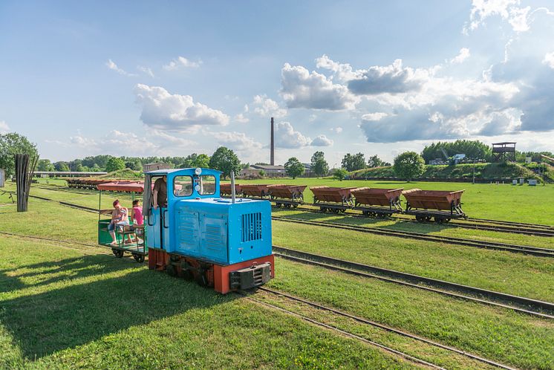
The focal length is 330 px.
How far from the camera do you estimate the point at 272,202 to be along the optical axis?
28.6m

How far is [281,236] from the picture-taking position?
49.3 ft

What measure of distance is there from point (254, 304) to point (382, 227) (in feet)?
39.3

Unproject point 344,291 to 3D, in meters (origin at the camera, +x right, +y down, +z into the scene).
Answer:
(1.65, 2.59, 8.09)

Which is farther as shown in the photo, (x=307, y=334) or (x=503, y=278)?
(x=503, y=278)

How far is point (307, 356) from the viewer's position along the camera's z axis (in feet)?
17.3

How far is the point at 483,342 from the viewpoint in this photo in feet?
19.0

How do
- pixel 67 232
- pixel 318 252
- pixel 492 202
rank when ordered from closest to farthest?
1. pixel 318 252
2. pixel 67 232
3. pixel 492 202

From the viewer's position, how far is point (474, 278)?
9.30 m

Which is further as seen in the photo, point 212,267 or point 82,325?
point 212,267

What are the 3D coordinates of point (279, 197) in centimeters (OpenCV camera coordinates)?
(23, 108, 2931)

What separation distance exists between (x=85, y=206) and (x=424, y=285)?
27563 mm

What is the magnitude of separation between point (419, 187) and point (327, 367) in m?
54.2

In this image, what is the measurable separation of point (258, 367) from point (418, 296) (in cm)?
470

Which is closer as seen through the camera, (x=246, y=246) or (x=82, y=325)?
(x=82, y=325)

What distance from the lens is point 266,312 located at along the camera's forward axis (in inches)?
269

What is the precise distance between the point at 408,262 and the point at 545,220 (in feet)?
47.7

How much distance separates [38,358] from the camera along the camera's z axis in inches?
204

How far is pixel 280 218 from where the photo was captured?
21.2 meters

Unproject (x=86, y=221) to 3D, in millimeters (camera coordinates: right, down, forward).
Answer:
(-10893, 2102, 19031)

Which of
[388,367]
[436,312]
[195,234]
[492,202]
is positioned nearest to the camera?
[388,367]

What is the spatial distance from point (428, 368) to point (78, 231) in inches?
638

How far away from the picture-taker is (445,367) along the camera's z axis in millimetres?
5090
